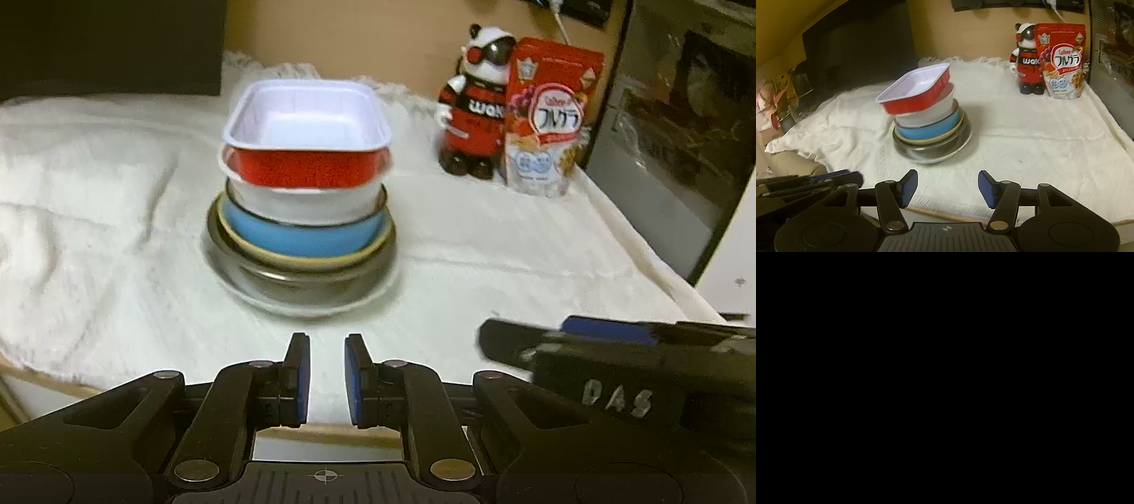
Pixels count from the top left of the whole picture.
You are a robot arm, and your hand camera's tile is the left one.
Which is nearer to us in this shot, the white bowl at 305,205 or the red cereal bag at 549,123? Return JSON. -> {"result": "white bowl"}
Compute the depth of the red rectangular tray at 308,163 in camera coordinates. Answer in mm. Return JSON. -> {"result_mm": 288}
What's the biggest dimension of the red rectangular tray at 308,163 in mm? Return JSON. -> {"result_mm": 111}
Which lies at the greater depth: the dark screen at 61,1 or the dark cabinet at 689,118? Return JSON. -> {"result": "dark screen"}
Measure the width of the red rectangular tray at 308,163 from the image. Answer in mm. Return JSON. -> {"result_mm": 26}
